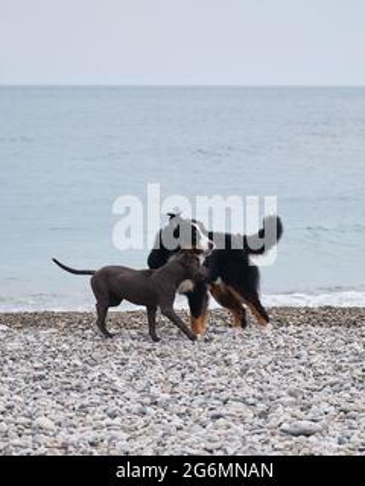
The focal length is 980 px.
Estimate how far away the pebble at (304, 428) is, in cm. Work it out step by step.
Opposite edges: (279, 428), (322, 428)
Real span ≈ 26.0 cm
Span in pixels = 322 − 279 = 43 px
Distance from the camera = focal length × real span ÷ span in pixels = 980 × 26.0 ÷ 43 = 592.6 cm
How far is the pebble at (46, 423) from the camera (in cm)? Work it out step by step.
Opposite edges: (36, 418), (55, 429)
Real span ≈ 13.9 cm
Span in pixels = √((55 − 36)² + (429 − 418)²) = 22 px
Distance from the camera = focal length × real span ÷ span in pixels = 980 × 13.9 ÷ 22 = 619.2 cm
